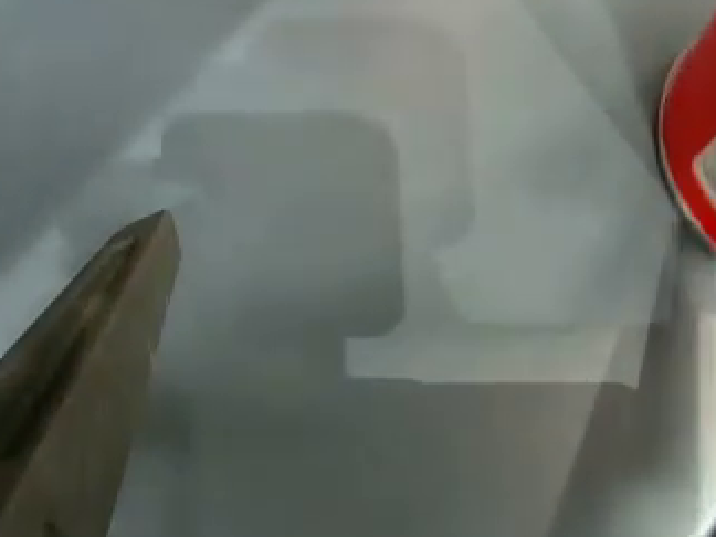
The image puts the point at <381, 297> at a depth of 5.6 inches.
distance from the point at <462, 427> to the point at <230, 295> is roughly 2.1 inches
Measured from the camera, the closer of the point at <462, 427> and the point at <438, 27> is the point at <462, 427>.
